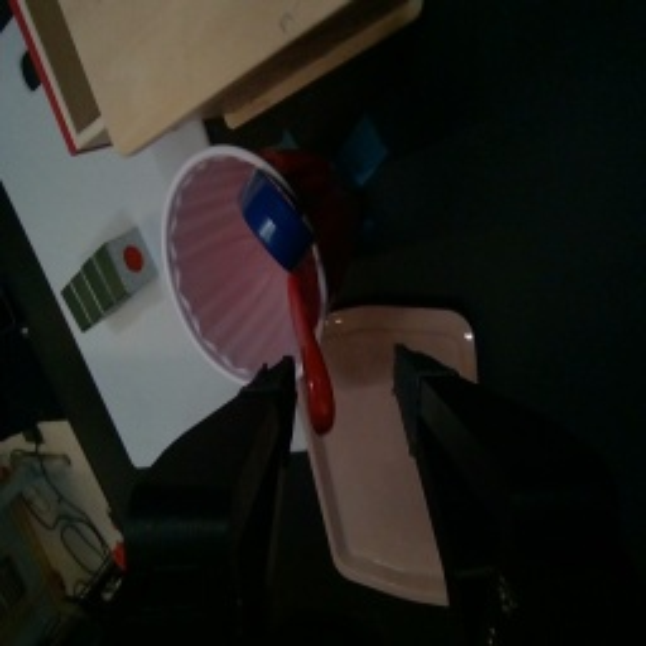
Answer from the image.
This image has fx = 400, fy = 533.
quick q: the surface at column 341, row 405 under 200 mm from the cam?
A) No B) Yes
Answer:
A
Is distance camera to the surface at column 546, row 410 smaller than 600 mm?
A) Yes B) No
Answer:
A
Please compute the straight-line distance between the surface at column 546, row 410 and the surface at column 341, row 405.
A) 73 mm B) 17 mm C) 35 mm D) 151 mm
Answer:
D
what depth is the surface at column 495, row 384 at
A) 272 mm B) 550 mm C) 134 mm
Answer:
A
